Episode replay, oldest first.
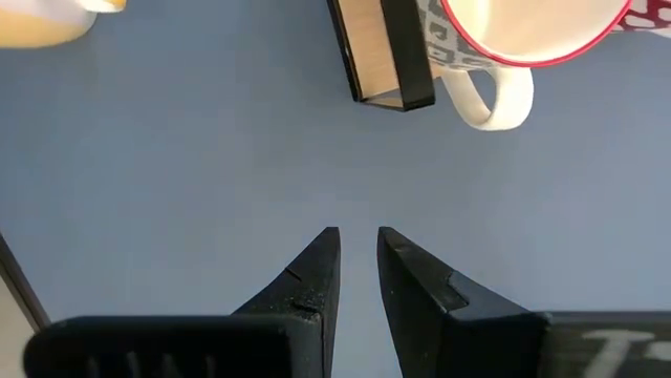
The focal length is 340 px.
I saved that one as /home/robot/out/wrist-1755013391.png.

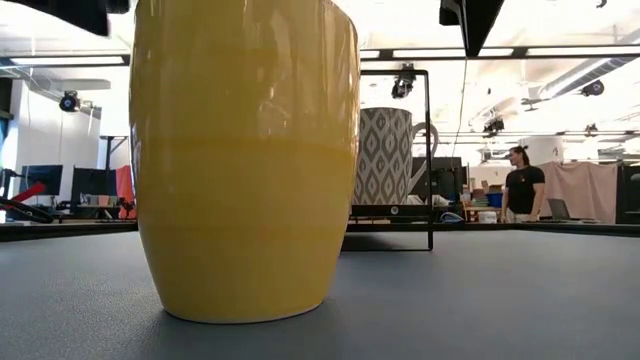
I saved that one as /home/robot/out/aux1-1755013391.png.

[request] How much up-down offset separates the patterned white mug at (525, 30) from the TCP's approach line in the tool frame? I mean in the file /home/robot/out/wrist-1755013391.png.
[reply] up: 6.7cm
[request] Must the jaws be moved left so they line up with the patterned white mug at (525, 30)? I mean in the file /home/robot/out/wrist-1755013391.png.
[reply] no
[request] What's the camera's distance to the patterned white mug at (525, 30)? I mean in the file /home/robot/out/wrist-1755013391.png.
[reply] 13.3cm
